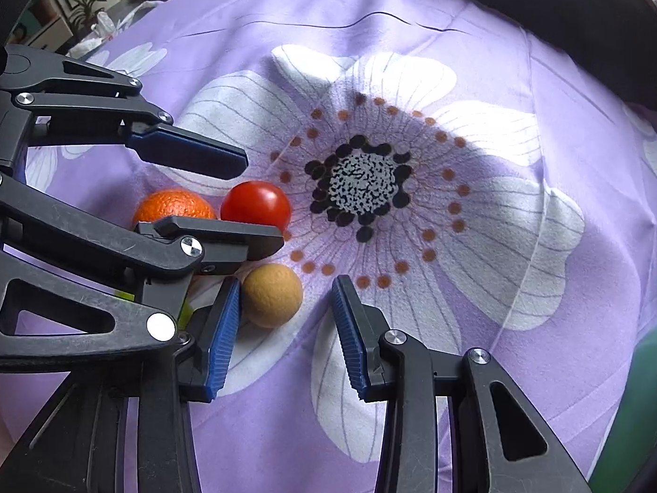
Q: If this photo were turned upside down, would the small tan fruit @ (273, 292) show up to the right or left of the orange @ (166, 202)?
A: left
Q: To reach the orange @ (166, 202) from the image centre, should the gripper move towards or away from the image's right edge?
A: away from
